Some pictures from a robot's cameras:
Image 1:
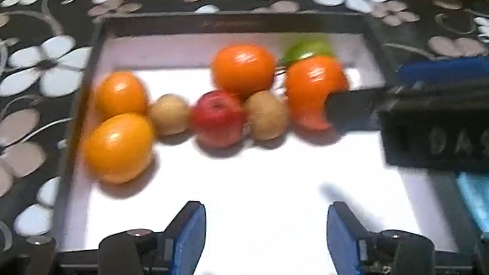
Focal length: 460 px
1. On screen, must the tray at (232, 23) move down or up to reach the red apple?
down
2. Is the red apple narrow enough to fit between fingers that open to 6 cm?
yes
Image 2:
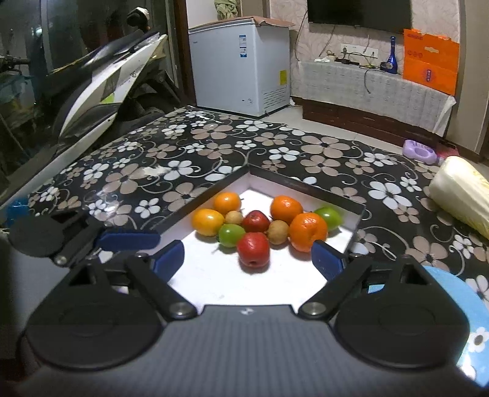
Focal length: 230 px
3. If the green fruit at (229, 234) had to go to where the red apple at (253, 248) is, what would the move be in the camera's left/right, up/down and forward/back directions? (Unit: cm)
2.5 cm to the right, 0.8 cm down, 2.5 cm back
